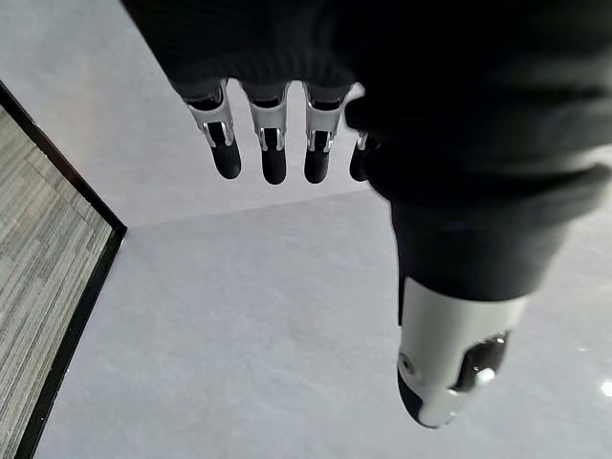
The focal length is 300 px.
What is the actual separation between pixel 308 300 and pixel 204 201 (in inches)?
21.34

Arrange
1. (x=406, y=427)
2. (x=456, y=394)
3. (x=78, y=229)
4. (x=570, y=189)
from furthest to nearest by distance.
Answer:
1. (x=78, y=229)
2. (x=406, y=427)
3. (x=456, y=394)
4. (x=570, y=189)

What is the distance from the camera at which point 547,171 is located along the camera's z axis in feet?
0.199

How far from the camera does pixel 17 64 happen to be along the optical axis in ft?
2.360

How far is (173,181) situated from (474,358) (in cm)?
108.2

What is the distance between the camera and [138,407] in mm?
718

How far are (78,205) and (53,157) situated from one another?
17.2 cm

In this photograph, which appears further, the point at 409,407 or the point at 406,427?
the point at 406,427

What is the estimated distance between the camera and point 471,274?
0.257 ft

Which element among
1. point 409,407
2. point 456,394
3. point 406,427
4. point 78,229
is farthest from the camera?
point 78,229

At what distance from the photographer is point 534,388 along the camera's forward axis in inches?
27.15

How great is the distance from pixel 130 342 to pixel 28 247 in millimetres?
393

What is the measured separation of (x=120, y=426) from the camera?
694mm

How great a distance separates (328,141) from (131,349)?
2.908 ft

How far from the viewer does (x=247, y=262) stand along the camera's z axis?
97.7cm

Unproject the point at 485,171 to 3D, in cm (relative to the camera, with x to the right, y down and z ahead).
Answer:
(3.6, -1.6, 6.3)

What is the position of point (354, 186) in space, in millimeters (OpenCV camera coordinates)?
(159, -225, 1123)

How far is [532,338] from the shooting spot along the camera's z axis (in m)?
0.764

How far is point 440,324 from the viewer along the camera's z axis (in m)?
0.093

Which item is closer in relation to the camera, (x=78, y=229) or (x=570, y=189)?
(x=570, y=189)

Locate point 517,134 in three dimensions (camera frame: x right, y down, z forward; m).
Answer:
(0.039, -0.021, 0.056)

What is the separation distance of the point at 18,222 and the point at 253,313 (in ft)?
2.246

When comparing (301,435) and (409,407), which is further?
(301,435)
